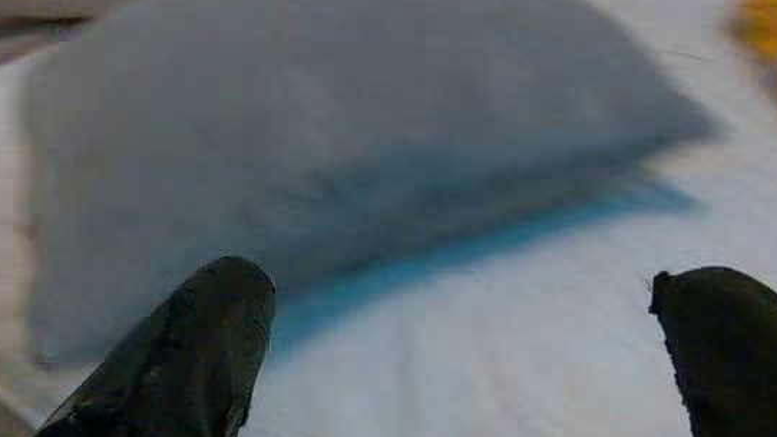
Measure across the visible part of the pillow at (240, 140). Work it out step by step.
True size ≈ 35.3 cm
Endpoints: (31, 207), (613, 22)
Size in pixels = √((613 - 31)² + (207 - 22)²) = 611 px
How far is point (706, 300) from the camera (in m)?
0.09
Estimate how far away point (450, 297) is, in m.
0.35
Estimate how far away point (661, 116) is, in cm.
36.0
